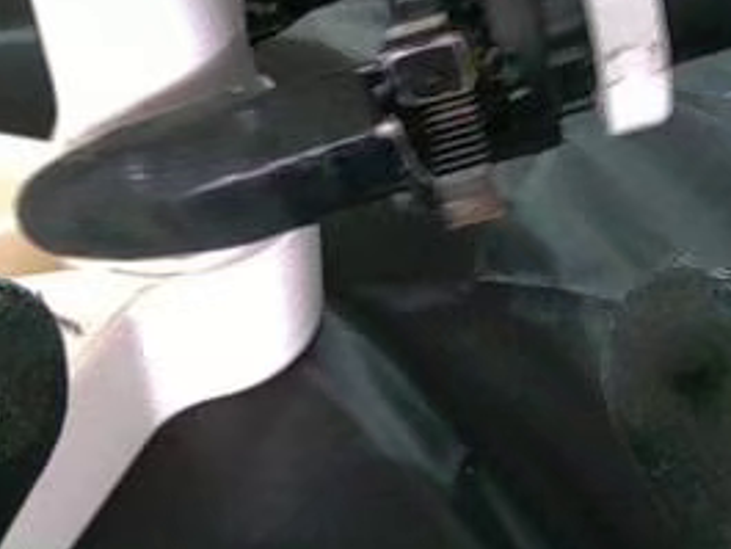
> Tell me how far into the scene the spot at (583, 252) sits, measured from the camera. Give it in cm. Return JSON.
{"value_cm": 27.7}
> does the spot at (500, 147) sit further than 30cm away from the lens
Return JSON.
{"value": false}
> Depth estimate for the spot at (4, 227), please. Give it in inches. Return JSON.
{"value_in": 8.9}
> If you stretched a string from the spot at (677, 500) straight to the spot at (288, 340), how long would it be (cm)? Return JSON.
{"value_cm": 15.2}
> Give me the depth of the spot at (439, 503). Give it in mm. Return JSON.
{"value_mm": 225}
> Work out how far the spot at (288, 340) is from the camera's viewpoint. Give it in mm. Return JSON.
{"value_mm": 242}
